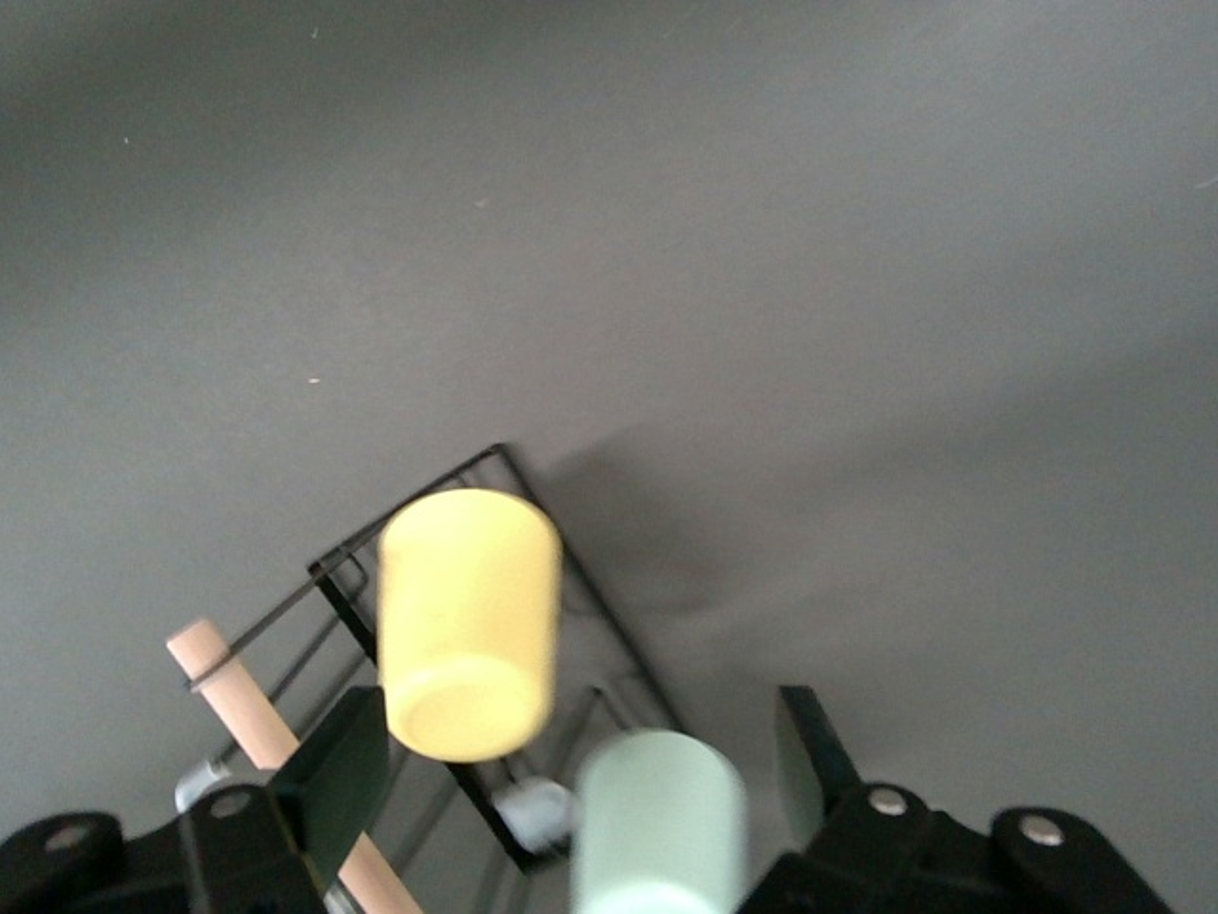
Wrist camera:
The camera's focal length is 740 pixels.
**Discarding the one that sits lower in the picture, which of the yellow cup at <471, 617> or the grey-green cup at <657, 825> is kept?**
the yellow cup

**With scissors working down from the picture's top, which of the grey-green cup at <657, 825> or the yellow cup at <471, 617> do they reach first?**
the yellow cup

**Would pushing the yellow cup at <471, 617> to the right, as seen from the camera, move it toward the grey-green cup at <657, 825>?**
yes

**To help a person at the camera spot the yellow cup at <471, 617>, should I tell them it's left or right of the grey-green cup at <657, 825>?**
left

